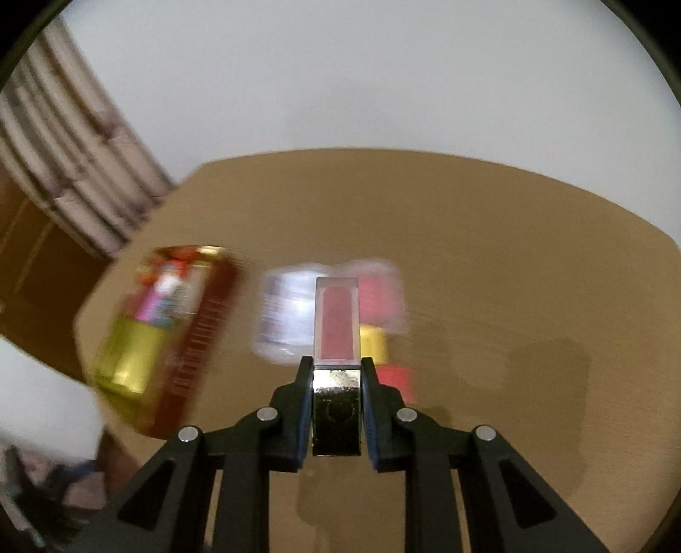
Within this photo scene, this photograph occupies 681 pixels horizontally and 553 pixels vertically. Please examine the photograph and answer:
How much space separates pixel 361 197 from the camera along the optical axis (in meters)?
0.319

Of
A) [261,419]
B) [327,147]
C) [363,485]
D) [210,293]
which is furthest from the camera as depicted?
[327,147]

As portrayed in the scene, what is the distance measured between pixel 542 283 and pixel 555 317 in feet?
0.120

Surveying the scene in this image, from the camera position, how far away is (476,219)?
25.2 cm

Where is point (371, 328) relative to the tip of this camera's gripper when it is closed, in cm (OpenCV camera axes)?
(2.7, -0.4, 9.3)

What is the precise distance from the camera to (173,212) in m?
0.492

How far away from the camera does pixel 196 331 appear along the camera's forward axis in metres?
0.253

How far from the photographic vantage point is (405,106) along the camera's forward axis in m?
0.292

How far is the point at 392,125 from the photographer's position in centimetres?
33.0

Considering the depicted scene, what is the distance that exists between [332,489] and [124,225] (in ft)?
3.787

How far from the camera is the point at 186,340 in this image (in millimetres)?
243

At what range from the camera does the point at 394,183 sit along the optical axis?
1.046 ft

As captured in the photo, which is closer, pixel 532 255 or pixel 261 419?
pixel 261 419

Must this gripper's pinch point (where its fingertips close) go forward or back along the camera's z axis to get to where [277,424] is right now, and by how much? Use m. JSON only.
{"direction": "back", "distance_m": 0.059}

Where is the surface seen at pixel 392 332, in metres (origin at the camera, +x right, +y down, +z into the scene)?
(0.045, 0.036, 0.215)

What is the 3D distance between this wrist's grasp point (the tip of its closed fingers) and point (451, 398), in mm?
106

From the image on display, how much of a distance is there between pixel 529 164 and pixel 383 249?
26.7 centimetres

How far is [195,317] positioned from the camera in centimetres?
25.2

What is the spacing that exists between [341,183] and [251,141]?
29.4cm

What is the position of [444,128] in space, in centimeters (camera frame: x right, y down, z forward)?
(15.0, -23.2, 29.5)

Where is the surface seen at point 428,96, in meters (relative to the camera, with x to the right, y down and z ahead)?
(0.122, -0.264, 0.262)

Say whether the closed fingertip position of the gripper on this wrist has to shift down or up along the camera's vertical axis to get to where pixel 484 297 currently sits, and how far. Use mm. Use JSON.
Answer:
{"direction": "up", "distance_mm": 31}

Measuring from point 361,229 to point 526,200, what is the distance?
0.715 ft

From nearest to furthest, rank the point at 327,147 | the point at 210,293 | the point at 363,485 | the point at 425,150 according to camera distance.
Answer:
the point at 363,485
the point at 210,293
the point at 425,150
the point at 327,147

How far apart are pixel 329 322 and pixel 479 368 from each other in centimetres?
14.0

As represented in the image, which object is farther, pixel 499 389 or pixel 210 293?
pixel 210 293
